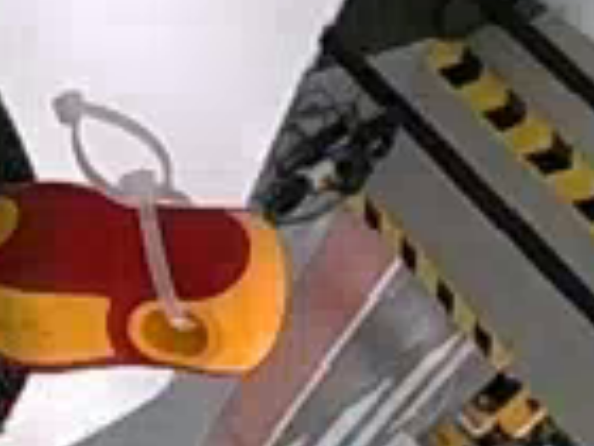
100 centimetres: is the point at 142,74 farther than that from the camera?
no
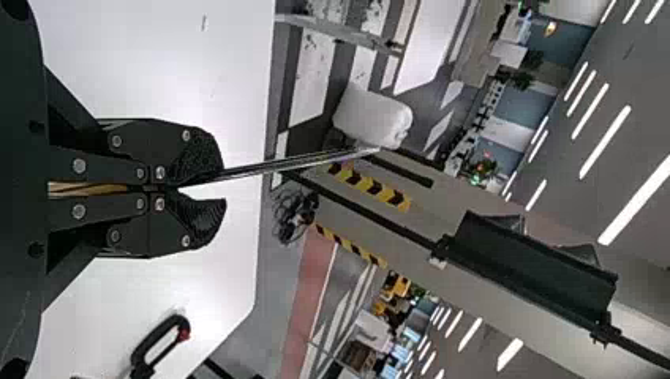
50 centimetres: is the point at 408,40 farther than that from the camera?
yes
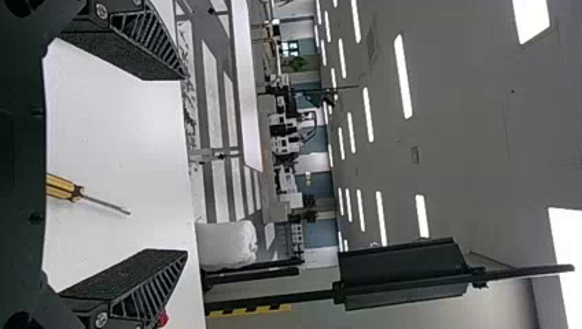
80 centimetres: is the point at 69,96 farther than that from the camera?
no
